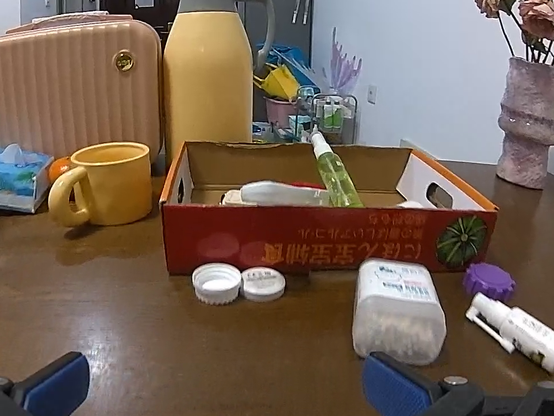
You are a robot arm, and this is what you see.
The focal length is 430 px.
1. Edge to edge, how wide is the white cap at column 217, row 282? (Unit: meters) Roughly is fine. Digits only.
0.04
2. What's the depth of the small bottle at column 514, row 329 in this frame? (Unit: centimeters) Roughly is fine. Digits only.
28
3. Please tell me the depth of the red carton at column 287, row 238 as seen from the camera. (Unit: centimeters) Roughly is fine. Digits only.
37
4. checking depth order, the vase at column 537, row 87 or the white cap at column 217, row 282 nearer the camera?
white cap
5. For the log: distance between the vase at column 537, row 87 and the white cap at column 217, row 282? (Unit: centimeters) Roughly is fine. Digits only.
68
